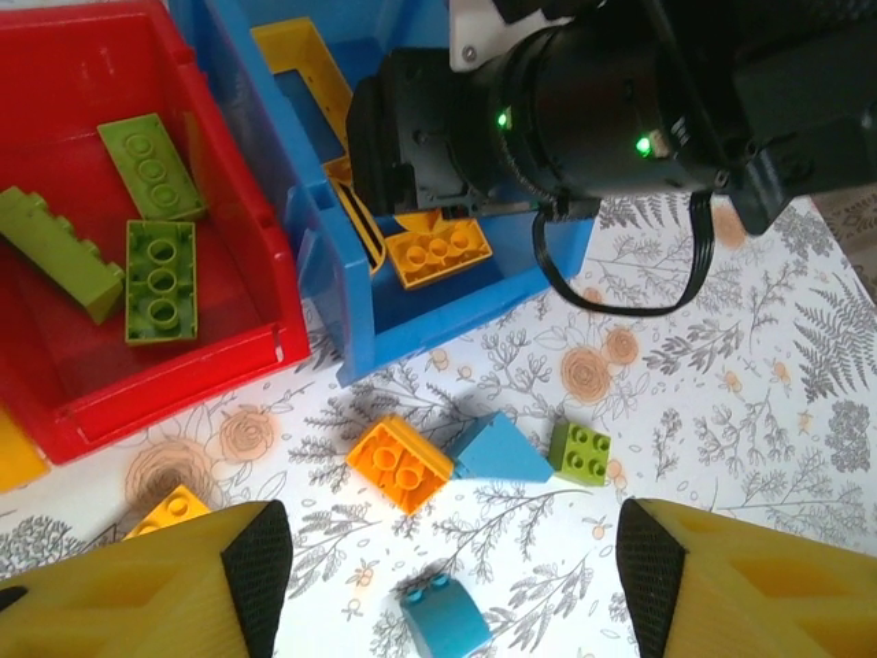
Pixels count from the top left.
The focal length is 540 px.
How much jaw opening does the green brick near <141, 150> require in centimetres?
=> 3.2 centimetres
What length does the green brick near <141, 150> have in centimetres?
=> 6.3 centimetres
Give me the direct distance from the light green lego near <44, 236> to the blue lego near <491, 451>. Measure in centimetres.
=> 24.2 centimetres
